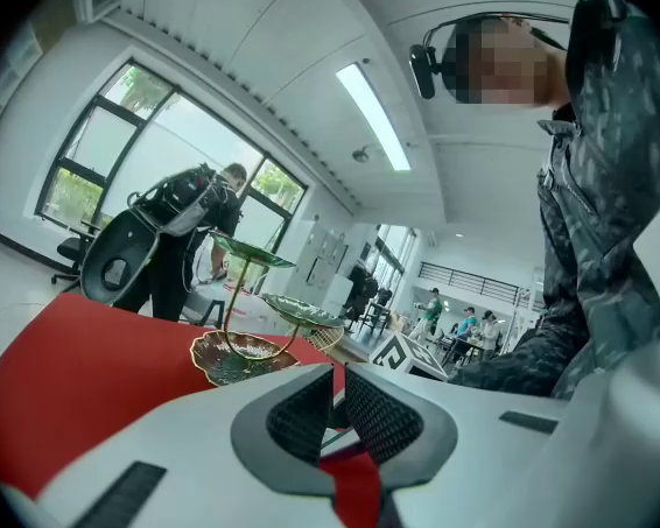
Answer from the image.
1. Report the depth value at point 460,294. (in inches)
155.7 inches
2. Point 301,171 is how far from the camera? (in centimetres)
285.7 centimetres
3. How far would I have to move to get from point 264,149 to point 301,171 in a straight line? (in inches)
28.1 inches
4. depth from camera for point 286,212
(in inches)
122.6 inches
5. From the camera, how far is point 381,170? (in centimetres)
247.5 centimetres
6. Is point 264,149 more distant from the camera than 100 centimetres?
Yep
